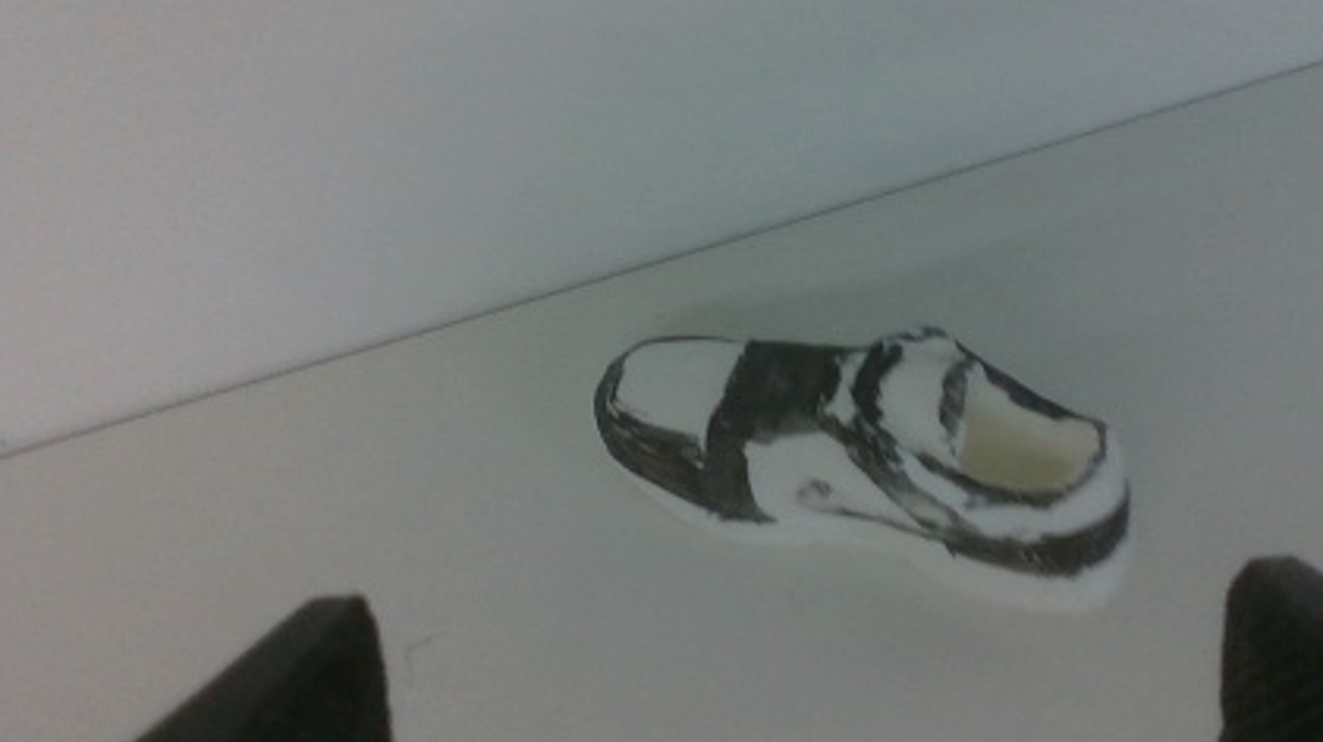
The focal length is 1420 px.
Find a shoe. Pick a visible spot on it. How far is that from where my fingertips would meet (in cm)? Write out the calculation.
Where the fingertips would meet: pixel (829, 663), depth ≈ 11.9 cm
Shoe: pixel (872, 463), depth ≈ 39.9 cm
Forward = object depth - fingertip depth = 39.9 - 11.9 = 28.0 cm
Right of the fingertips ≈ 2.1 cm
Down from the fingertips ≈ 1.1 cm
Straight-line distance = √(forward² + right² + down²) = √(28.0² + 2.1² + 1.1²) = 28.1 cm
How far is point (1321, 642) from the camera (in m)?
0.10
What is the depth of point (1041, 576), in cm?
41.1
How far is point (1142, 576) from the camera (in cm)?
42.6
